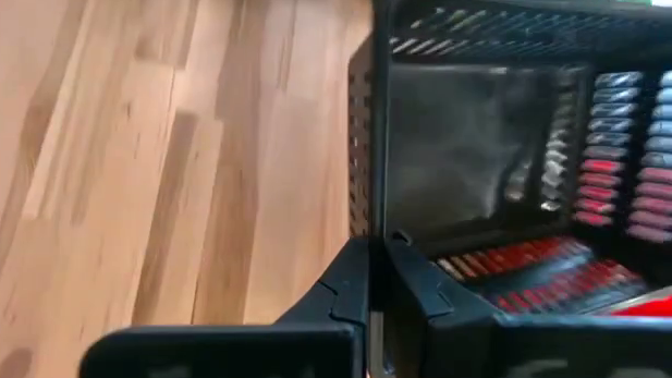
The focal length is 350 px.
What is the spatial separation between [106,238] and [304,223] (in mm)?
170

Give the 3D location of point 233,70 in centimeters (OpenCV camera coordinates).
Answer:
(-10.4, -12.1, 35.9)

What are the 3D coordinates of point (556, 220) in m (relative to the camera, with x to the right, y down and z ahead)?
(0.147, 0.021, 0.232)

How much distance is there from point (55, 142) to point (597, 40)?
1.217 feet

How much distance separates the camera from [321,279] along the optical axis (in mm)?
75

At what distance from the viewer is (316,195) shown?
1.213 ft

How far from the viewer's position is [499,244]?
0.719 feet

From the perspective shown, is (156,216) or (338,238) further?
(338,238)

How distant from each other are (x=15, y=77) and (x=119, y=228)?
0.14m

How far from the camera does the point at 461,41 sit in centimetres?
15.7

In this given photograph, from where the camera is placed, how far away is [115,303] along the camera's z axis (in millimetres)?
276

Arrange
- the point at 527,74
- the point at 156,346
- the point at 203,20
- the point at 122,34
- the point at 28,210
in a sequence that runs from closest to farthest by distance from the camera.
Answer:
the point at 156,346, the point at 527,74, the point at 28,210, the point at 122,34, the point at 203,20

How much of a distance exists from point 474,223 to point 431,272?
0.15 metres

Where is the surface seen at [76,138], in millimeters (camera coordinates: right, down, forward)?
(-213, -41, 289)

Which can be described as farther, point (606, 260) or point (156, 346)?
point (606, 260)

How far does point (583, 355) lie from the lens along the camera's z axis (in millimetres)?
34

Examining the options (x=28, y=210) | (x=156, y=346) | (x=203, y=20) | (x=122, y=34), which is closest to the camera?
(x=156, y=346)

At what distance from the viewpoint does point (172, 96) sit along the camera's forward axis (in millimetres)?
328

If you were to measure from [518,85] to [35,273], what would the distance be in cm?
35.6

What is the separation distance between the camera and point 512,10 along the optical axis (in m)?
0.13

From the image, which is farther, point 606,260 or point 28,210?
point 28,210

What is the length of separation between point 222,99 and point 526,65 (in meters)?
0.27

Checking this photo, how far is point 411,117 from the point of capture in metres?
0.19
